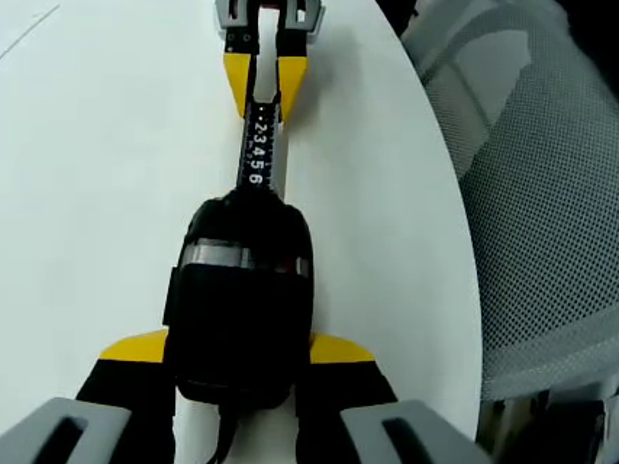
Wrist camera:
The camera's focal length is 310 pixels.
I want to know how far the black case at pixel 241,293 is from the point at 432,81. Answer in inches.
Roughly 15.1 in.

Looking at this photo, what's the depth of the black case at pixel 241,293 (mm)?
Roughly 88 mm.

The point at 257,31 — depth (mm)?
191 mm, roughly.

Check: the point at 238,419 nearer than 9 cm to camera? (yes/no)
no

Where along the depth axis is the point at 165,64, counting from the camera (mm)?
Around 242 mm.

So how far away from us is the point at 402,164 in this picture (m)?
I'd estimate 0.241 m.

